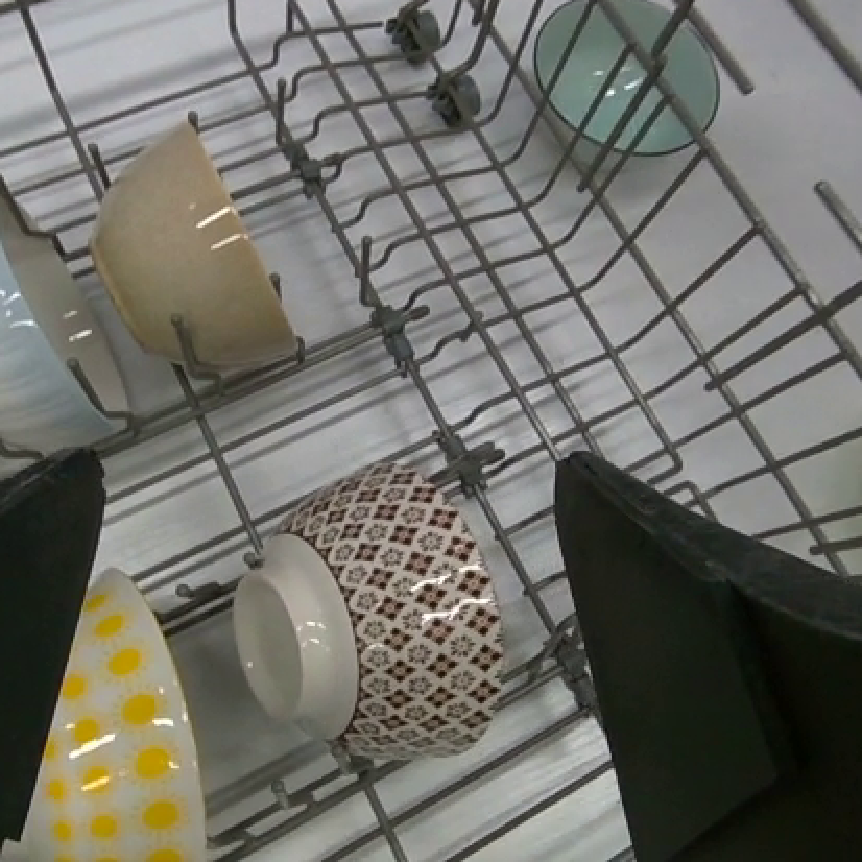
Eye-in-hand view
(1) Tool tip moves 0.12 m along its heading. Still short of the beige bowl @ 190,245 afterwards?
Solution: yep
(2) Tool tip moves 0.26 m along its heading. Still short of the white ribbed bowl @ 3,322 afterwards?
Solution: nope
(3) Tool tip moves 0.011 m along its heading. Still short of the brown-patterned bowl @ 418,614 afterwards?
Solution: yep
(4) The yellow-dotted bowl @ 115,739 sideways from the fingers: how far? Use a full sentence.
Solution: The off-center distance of the yellow-dotted bowl @ 115,739 from the gripper centerline is 7.0 cm left.
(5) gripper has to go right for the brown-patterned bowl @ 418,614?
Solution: yep
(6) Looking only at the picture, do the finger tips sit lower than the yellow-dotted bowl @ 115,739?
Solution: Nope.
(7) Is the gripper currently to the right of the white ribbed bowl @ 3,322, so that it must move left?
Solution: yep
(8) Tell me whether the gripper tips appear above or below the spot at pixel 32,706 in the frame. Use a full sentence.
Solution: In the frame, the gripper tips are above the spot at pixel 32,706.
